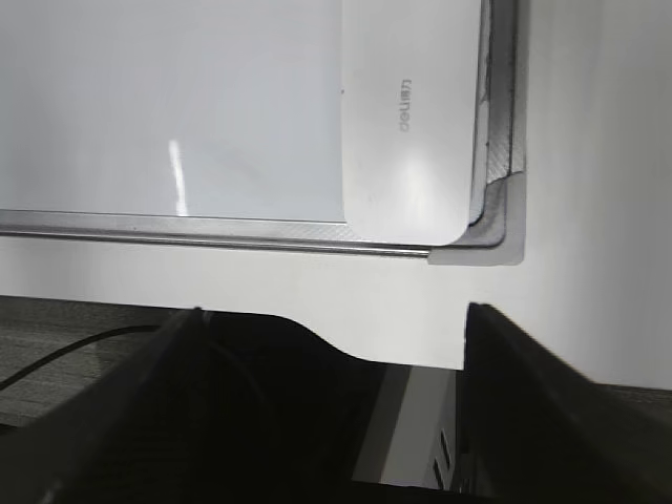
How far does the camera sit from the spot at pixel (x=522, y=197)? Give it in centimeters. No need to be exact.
26 cm.
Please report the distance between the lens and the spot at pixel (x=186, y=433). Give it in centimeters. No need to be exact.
10 cm.
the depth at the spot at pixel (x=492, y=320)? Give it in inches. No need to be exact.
4 in.
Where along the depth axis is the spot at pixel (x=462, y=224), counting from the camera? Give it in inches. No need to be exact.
10 in.
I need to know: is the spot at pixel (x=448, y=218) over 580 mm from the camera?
Nope.
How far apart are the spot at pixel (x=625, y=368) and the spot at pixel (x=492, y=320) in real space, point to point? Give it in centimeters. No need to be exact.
22 cm.
